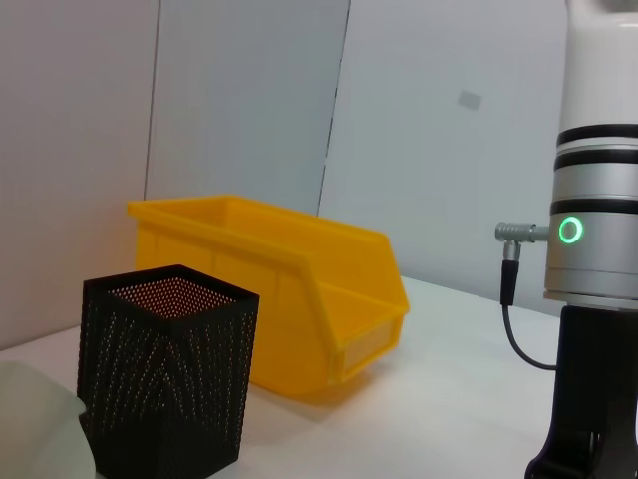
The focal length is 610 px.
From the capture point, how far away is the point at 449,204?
0.895m

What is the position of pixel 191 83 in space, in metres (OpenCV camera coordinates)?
(-0.123, -0.162, 0.622)

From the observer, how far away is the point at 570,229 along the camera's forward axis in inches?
12.13

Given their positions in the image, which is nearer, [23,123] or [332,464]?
[332,464]

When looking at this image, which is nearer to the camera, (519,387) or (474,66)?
(519,387)

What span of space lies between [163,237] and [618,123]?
350mm

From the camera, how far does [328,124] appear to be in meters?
0.937

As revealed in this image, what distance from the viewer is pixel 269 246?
453 millimetres

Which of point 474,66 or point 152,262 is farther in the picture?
point 474,66

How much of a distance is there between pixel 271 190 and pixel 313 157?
123 millimetres

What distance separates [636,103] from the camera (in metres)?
0.293

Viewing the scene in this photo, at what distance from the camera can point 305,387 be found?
462mm

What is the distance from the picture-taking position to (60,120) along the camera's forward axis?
1.609 feet

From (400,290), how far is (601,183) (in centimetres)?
26.8

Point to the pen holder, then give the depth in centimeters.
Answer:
[164, 374], 31.5 centimeters

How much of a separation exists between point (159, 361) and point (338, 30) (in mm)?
700

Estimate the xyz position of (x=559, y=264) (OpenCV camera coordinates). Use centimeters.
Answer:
(12.6, 1.2, 31.3)

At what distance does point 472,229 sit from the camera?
0.888 meters
